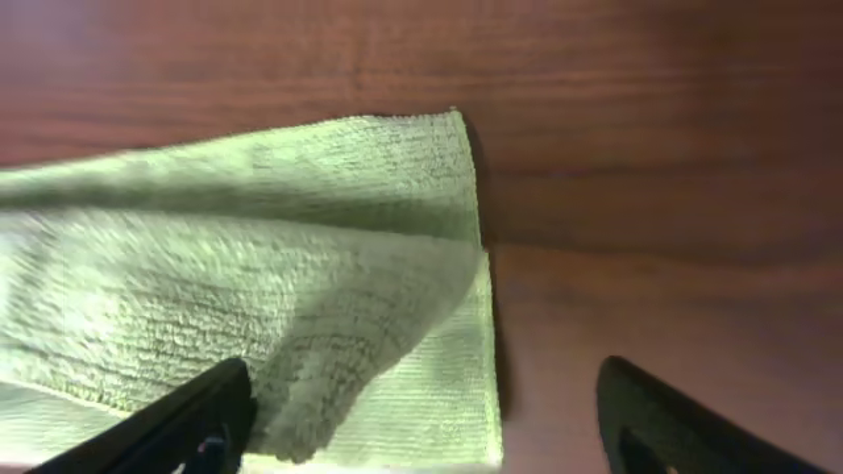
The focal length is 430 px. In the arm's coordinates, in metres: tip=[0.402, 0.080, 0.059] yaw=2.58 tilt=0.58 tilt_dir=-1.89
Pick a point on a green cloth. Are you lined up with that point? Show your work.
Green cloth: at (270, 248)
Spot straight below the gripper: (445, 353)
Error right in the picture: about -0.060 m
Error up in the picture: about 0.038 m
Picture right, in the arm's axes = (cos(yaw), sin(yaw)) = (cos(2.58), sin(2.58)) = (-0.846, 0.533)
Picture up, in the arm's axes = (-sin(yaw), cos(yaw)) = (-0.533, -0.846)
Move = error right * picture right + error up * picture up = -0.060 * (-0.846, 0.533) + 0.038 * (-0.533, -0.846) = (0.031, -0.064) m
Goal = tip + move = (0.402, 0.080) + (0.031, -0.064) = (0.433, 0.016) m
Length of the move = sqrt(0.031^2 + (-0.064)^2) = 0.071 m
Lined up (within 0.02 m)? 0.071 >= 0.02, so no
